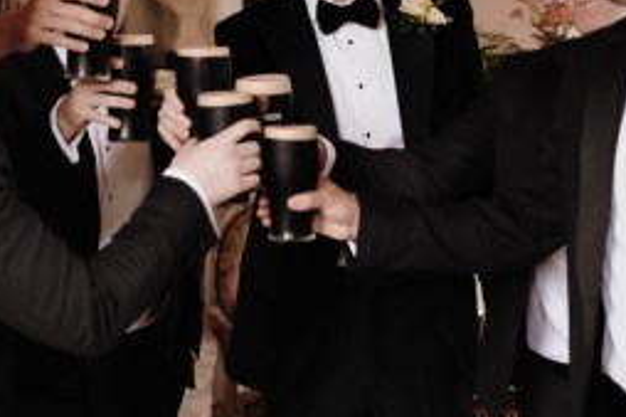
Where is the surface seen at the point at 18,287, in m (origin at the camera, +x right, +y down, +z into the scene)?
(-0.39, 0.11, 2.02)

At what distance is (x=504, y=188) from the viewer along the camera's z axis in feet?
8.76

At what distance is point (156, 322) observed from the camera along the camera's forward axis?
9.62ft

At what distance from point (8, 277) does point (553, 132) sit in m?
1.01

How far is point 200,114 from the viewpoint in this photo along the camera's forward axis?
2.29 meters

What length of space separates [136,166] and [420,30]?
0.62 metres

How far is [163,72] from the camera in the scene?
2.62m

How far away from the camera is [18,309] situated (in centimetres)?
204

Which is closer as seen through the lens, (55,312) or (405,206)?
(55,312)

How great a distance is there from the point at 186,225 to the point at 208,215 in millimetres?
48

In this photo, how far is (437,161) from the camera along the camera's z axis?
2827mm

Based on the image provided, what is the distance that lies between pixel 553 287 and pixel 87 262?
36.0 inches

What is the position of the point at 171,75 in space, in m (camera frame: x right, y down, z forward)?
(-0.24, -0.23, 2.57)

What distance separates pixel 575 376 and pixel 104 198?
103 cm

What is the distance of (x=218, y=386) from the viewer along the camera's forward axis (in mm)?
4730

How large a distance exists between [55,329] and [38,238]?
0.42ft

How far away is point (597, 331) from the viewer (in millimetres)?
2327

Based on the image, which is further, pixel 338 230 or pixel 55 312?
pixel 338 230

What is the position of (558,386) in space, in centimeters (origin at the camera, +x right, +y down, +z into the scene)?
(42, 30, 259)

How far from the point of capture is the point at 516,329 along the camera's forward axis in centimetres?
264
